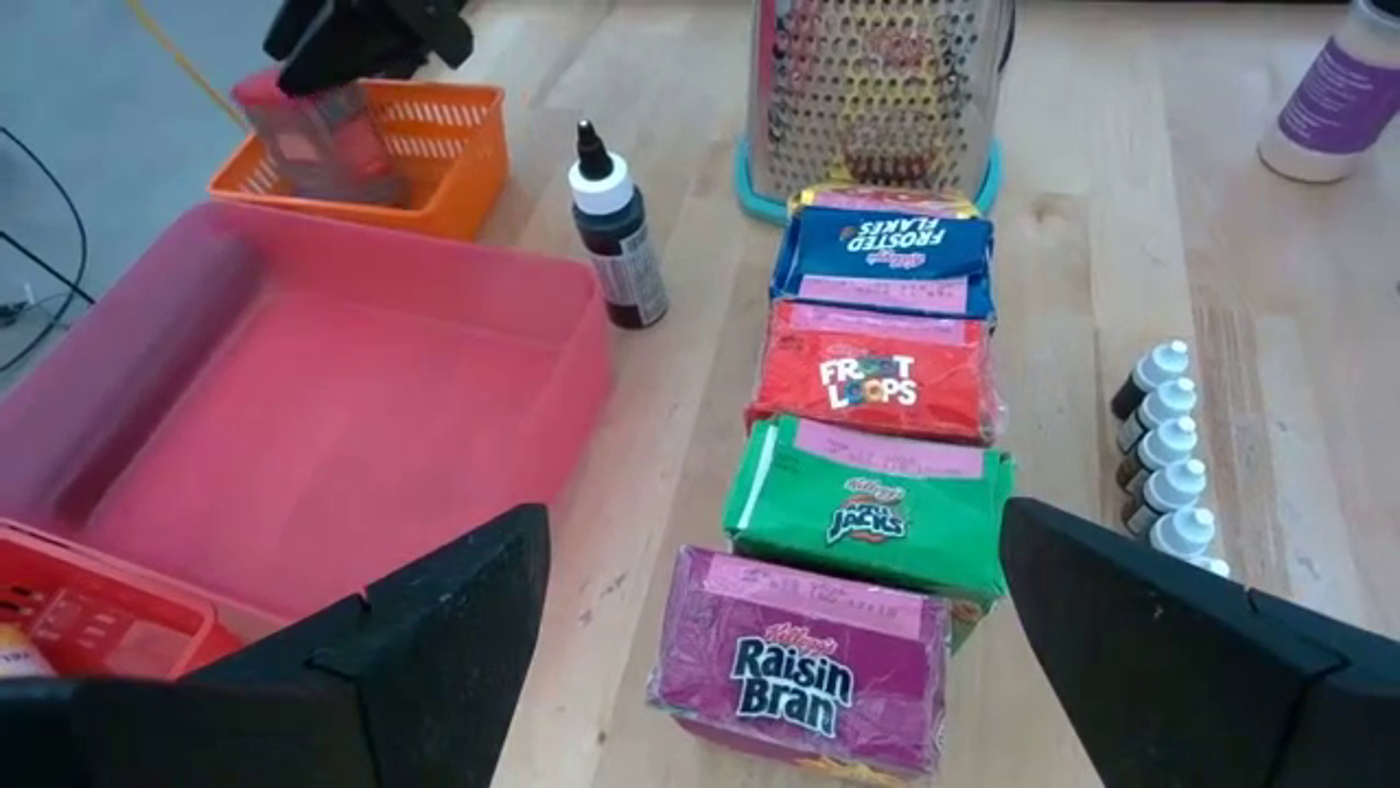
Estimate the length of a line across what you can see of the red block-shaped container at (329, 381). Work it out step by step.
Actual size ~ 25.9 cm
Opposite edges: (31, 373), (574, 465)
Size in pixels = sqrt((574 - 31)**2 + (465 - 373)**2) = 551 px
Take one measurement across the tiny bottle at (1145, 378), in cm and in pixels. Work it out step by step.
Actual size ~ 4.1 cm
Opposite edges: (1112, 405), (1186, 347)
Size in pixels = sqrt((1186 - 1112)**2 + (405 - 347)**2) = 94 px
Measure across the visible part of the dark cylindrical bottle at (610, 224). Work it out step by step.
Actual size ~ 3.1 cm
Opposite edges: (580, 232), (643, 216)
Size in pixels = sqrt((643 - 580)**2 + (232 - 216)**2) = 65 px
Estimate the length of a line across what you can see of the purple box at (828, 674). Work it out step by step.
Actual size ~ 6.9 cm
Opposite edges: (662, 640), (943, 699)
Size in pixels = sqrt((943 - 662)**2 + (699 - 640)**2) = 287 px
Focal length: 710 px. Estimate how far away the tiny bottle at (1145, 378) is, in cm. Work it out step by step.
Distance from the camera = focal length * actual size / size in pixels = 710 * 4.1 / 94 = 31.0 cm
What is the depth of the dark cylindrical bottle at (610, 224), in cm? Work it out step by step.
Distance from the camera = focal length * actual size / size in pixels = 710 * 3.1 / 65 = 33.9 cm
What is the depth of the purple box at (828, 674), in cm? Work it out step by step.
Distance from the camera = focal length * actual size / size in pixels = 710 * 6.9 / 287 = 17.1 cm
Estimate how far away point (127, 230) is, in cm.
179.8
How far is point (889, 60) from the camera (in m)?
0.336
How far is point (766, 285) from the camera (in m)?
0.395
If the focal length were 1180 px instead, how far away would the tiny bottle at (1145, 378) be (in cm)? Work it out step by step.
Distance from the camera = focal length * actual size / size in pixels = 1180 * 4.1 / 94 = 51.5 cm
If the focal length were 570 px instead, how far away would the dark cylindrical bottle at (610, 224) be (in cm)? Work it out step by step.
Distance from the camera = focal length * actual size / size in pixels = 570 * 3.1 / 65 = 27.2 cm
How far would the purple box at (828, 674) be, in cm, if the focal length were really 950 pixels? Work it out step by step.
Distance from the camera = focal length * actual size / size in pixels = 950 * 6.9 / 287 = 22.8 cm
